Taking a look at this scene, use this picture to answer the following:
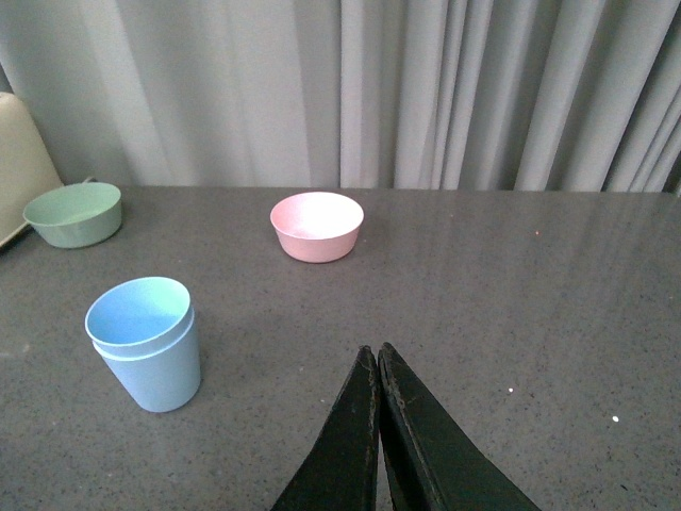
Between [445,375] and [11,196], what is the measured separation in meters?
0.609

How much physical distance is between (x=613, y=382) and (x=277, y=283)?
355 millimetres

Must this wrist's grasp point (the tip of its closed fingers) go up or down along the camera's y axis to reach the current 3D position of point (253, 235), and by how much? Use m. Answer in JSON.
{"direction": "up", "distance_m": 0.057}

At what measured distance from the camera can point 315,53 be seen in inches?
23.00

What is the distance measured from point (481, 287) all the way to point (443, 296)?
51 millimetres

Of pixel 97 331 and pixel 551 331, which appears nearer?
pixel 97 331

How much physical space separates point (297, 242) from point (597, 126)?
0.497m

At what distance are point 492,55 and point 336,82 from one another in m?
0.224

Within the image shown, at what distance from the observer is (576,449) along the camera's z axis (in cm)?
33.2

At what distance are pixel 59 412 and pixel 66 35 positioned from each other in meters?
0.523

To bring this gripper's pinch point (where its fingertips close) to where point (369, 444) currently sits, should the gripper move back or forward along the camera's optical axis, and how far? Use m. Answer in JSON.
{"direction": "back", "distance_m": 0.033}

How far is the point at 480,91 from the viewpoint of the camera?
631 mm

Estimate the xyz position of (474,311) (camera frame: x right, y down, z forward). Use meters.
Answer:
(0.146, 0.056, 0.462)

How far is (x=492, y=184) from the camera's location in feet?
2.381

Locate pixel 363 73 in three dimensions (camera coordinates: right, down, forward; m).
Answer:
(0.032, -0.260, 0.589)

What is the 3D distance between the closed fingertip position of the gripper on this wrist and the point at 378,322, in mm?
350

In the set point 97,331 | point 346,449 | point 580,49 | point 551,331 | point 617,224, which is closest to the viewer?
point 346,449

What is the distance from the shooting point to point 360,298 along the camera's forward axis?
18.86 inches

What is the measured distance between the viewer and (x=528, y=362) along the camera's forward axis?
40.4cm

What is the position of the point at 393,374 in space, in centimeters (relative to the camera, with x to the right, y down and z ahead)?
(1.1, 2.3, 8.5)

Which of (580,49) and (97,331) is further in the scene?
(580,49)

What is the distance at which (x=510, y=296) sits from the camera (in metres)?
0.484

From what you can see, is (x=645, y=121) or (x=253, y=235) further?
(x=645, y=121)

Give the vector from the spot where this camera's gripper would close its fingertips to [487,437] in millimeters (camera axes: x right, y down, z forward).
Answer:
(111, 120, 241)

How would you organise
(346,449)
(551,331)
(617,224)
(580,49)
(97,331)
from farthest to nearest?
(617,224), (580,49), (551,331), (97,331), (346,449)

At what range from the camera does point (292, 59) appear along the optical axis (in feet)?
1.929

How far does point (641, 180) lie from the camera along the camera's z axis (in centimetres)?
68.8
